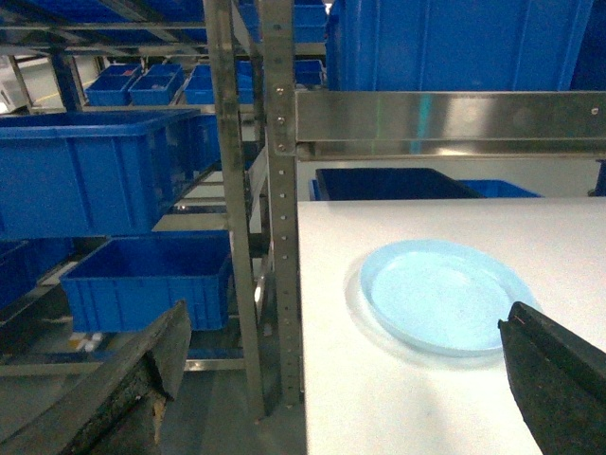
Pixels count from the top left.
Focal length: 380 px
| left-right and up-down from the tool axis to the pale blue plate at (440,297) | right by 0.138m, down by 0.205m |
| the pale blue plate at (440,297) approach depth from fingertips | 0.254m |
